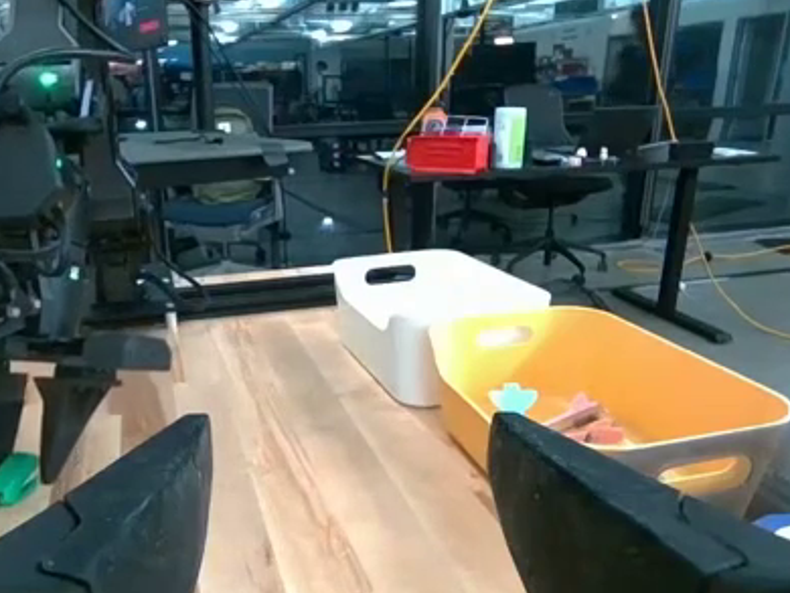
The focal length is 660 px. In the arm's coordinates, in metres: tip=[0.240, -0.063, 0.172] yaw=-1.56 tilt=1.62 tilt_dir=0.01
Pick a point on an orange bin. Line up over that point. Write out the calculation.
Orange bin: pixel (701, 417)
Spot straight below the gripper: below the image
Error right in the image ≈ 0.234 m
Error up in the image ≈ 0.269 m
Image right, in the arm's axes = (cos(yaw), sin(yaw)) = (cos(-1.56), sin(-1.56)) = (0.011, -1.000)
Image up, in the arm's axes = (-sin(yaw), cos(yaw)) = (1.000, 0.011)
Move = error right · image right + error up · image up = 0.234 · (0.011, -1.000) + 0.269 · (1.000, 0.011) = (0.272, -0.231) m
New position = tip + move = (0.240, -0.063) + (0.272, -0.231) = (0.512, -0.294) m
Length of the move = √(0.272² + (-0.231)²) = 0.357 m
Lined up before moving (within 0.02 m)? 0.357 ≥ 0.02, so no
